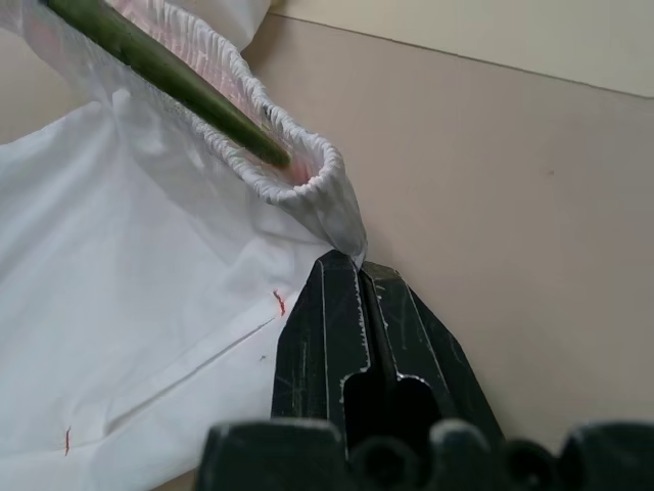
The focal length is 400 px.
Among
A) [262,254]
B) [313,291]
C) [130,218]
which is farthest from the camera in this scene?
[130,218]

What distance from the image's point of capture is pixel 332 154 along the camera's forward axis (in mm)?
75

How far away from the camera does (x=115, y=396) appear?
0.16m

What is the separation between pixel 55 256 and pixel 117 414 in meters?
0.10

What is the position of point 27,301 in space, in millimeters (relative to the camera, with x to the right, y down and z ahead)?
(-150, 29, 202)

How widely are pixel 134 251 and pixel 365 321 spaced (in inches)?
6.56

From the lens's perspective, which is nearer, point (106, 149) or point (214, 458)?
point (214, 458)

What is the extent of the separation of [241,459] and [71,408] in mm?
157

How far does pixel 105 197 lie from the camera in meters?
0.22

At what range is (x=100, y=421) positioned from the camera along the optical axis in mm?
154

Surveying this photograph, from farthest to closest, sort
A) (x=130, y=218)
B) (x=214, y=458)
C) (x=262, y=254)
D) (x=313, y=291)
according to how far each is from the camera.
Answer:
(x=130, y=218) → (x=262, y=254) → (x=313, y=291) → (x=214, y=458)

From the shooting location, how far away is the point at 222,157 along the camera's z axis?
0.307 feet

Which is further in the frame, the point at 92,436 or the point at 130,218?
the point at 130,218

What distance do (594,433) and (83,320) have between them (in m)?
0.20

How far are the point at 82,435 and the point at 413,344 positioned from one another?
15.3 cm

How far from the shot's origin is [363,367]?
0.06 meters

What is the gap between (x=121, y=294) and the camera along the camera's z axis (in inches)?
7.45

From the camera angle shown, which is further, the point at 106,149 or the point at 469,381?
the point at 106,149

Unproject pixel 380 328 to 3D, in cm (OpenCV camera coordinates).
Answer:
(1.0, 1.4, 6.6)

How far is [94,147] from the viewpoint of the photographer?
0.23 metres

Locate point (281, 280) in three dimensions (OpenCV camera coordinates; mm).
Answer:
(-12, 11, 122)

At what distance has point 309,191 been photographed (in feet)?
0.25

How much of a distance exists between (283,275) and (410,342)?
6.3cm
